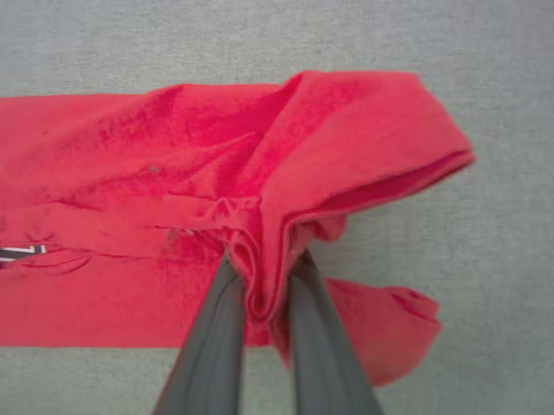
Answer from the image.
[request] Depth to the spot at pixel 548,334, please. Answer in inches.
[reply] ~5.4 inches.
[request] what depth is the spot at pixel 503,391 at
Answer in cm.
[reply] ~13.6 centimeters.
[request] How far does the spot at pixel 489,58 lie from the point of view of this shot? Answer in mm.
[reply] ~163 millimeters.
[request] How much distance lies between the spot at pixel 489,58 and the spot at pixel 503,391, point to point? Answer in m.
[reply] ~0.180 meters.
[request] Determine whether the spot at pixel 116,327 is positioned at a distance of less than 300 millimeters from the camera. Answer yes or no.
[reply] Yes.
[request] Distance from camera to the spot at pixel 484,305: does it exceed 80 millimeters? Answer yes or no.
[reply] Yes.
